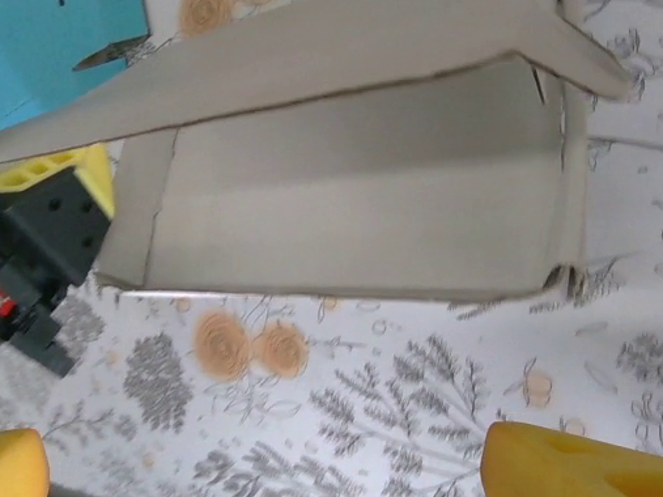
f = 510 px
how far the grey paper box at (360, 192) from gripper fingers
Use a full sentence. Answer: The grey paper box at (360, 192) lies roughly 7 inches from the fingertips.
